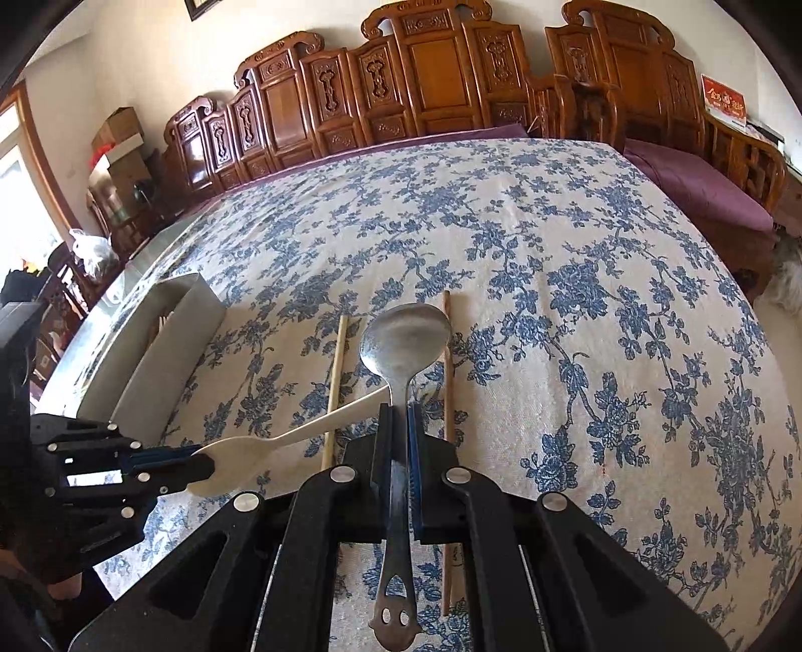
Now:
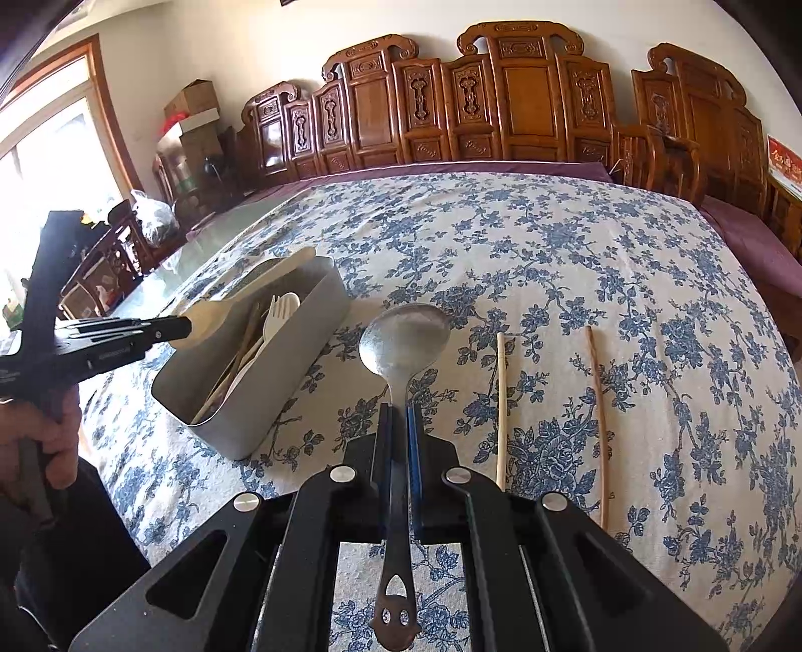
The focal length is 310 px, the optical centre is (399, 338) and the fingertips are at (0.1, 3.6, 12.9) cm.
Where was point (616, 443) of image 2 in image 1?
[469, 426]
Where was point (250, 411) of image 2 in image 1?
[138, 426]
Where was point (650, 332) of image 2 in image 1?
[531, 284]
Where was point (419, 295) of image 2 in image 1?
[281, 291]
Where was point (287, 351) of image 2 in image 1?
[160, 369]
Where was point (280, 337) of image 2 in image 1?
[150, 357]
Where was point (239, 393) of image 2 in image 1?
[122, 411]
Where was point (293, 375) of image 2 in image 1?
[171, 389]
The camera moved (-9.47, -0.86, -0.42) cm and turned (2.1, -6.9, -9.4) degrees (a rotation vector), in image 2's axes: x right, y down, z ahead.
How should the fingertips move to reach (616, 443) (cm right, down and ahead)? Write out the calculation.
Same point in image 1: (469, 426)
Lens distortion: too large to triangulate
Estimated depth ≈ 15.8 cm
Right of the camera ≈ 14.3 cm
Down from the camera ≈ 6.9 cm
From the fingertips = (right, down, depth) - fingertips = (14.3, 6.9, 15.8) - (0.1, 3.6, 12.9) = (14.2, 3.3, 2.9) cm
Between the fingers? no
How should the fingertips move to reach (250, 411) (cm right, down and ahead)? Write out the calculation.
Same point in image 1: (138, 426)
Lens distortion: too large to triangulate
Estimated depth ≈ 20.7 cm
Right of the camera ≈ -11.1 cm
Down from the camera ≈ 5.4 cm
From the fingertips = (right, down, depth) - fingertips = (-11.1, 5.4, 20.7) - (0.1, 3.6, 12.9) = (-11.2, 1.8, 7.8) cm
Between the fingers? no
